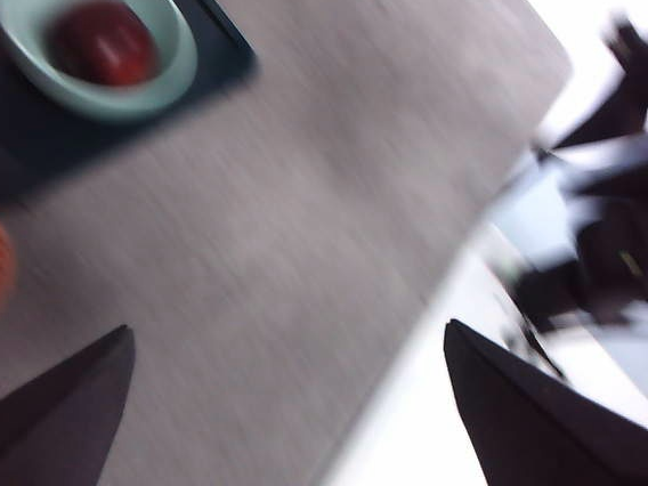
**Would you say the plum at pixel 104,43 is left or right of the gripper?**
left

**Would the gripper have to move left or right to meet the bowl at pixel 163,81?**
left

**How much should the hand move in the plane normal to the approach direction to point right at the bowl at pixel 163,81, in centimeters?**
left: 9.0 cm and up: 3.0 cm

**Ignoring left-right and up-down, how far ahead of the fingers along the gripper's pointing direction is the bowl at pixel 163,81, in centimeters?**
26.5 cm

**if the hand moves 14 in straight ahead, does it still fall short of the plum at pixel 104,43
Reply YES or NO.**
NO

